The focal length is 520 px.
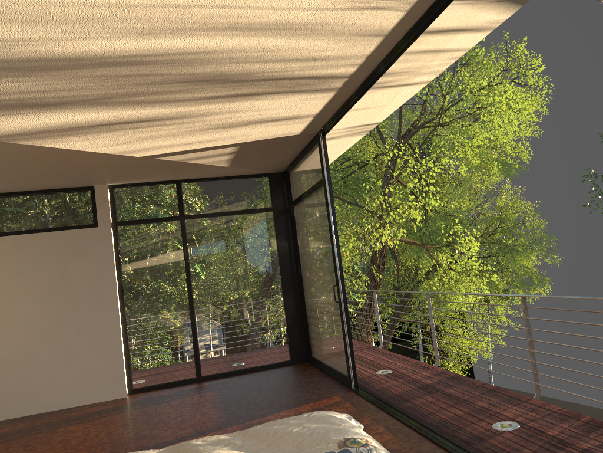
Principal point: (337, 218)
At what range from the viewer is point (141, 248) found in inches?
248

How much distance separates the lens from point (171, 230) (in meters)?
6.41

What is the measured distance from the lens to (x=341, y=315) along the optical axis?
4.98 m

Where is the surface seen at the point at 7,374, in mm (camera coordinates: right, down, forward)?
(-3591, 1693, 5651)

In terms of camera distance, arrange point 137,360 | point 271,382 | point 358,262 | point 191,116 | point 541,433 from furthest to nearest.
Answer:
point 358,262 > point 137,360 > point 271,382 > point 191,116 > point 541,433

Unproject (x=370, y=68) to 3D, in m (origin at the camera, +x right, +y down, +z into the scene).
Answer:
(0.23, -1.03, 3.57)

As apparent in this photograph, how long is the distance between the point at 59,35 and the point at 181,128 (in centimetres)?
168

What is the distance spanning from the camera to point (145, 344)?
20.3ft

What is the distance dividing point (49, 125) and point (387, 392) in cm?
337

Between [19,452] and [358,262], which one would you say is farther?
[358,262]

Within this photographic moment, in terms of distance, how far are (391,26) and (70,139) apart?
6.85 ft

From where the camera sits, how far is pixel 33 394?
5.70 meters

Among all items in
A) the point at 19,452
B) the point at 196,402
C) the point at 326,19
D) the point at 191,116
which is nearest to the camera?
the point at 326,19

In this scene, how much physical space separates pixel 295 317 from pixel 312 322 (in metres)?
0.54

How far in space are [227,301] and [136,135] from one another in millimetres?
3347

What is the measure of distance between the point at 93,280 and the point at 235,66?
418 cm

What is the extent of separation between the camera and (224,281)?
652cm

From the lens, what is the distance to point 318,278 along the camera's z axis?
18.7 feet

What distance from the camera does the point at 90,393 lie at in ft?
19.2

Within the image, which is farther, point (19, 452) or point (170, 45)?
point (19, 452)

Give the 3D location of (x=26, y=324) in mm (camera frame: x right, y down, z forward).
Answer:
(-3445, 1165, 5760)

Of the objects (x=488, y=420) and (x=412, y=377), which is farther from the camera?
(x=412, y=377)

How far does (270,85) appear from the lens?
10.9 ft
